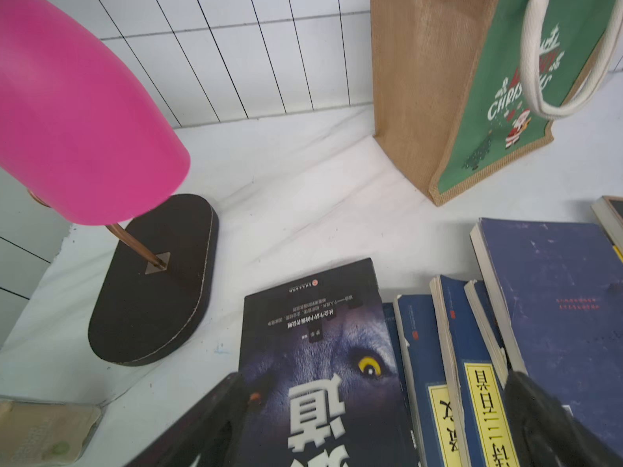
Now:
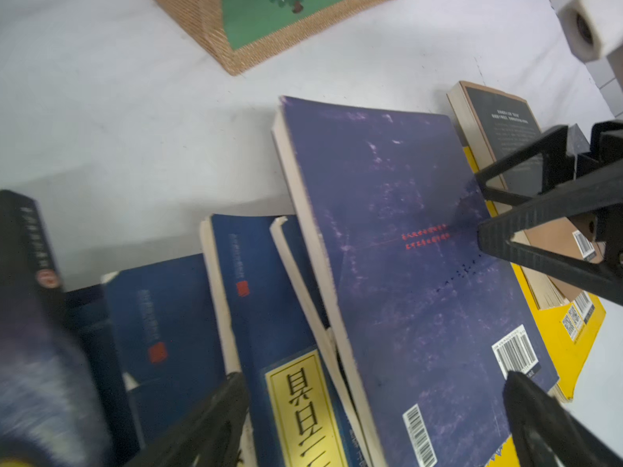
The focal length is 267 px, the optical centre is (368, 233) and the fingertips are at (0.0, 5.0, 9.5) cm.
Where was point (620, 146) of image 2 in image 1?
out of view
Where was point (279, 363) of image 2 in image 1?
[471, 361]
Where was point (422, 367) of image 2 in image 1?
[573, 386]
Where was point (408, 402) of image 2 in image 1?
[561, 400]
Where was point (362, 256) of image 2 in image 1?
[526, 305]
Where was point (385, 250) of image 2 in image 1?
[543, 305]
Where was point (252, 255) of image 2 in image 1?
[456, 299]
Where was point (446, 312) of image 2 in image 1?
[596, 359]
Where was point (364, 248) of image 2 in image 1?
[528, 301]
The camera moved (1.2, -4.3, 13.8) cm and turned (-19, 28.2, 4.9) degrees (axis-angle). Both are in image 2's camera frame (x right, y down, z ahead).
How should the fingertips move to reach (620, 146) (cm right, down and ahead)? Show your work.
Match in image 1: out of view, so can't triangulate
Depth ~ 14.5 cm
Right of the camera ~ 13.6 cm
Down from the camera ~ -4.5 cm
From the fingertips = (right, down, depth) - fingertips = (13.6, -4.5, 14.5) - (0.0, 5.0, 9.5) = (13.6, -9.5, 5.0) cm
Between the fingers? no
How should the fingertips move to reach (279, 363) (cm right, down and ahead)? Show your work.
Match in image 1: (471, 361)
Lens distortion: small
Corrected for the turn = (471, 361) rotated by (19, -28.2, -4.9) degrees = (336, 256)
Shift in y = 256 - 363 = -107 px
Pixels from centre = 256 - 233 = 23 px
Depth = (focal length * move down - pixels from centre * move ahead) / shift = (267 * (-4.3) - 23 * 13.8) / (-107) = (-1148.1 - 317.4) / (-107) = -1465.5 / (-107) = 13.7 cm
Right of the camera ~ -4.6 cm
Down from the camera ~ 6.3 cm
From the fingertips = (right, down, depth) - fingertips = (-4.6, 6.3, 13.7) - (0.0, 5.0, 9.5) = (-4.6, 1.3, 4.2) cm
Between the fingers? no
